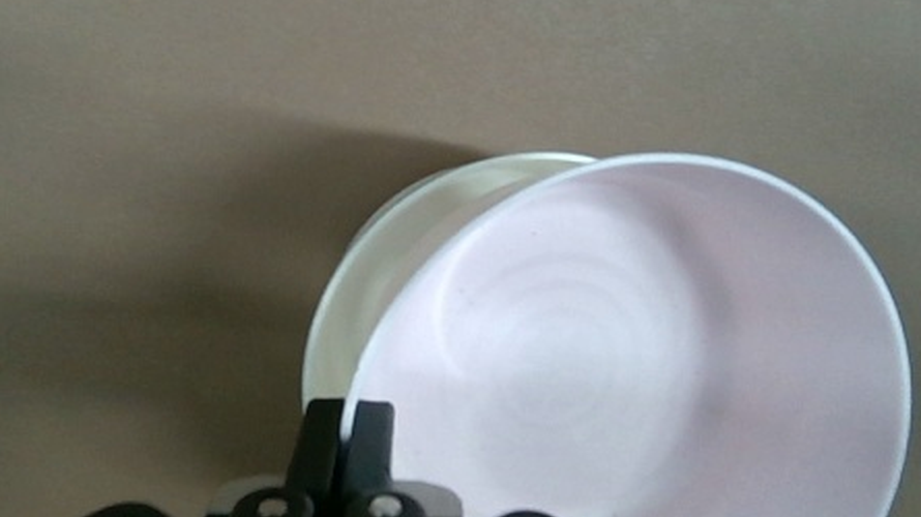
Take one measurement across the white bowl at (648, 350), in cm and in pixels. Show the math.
Real size: about 12.6 cm
Edge pixels: (362, 253), (904, 459)
Apparent size = sqrt((904 - 362)^2 + (459 - 253)^2) = 580 px
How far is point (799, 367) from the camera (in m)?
0.177
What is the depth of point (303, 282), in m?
0.234
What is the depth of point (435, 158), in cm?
23.4
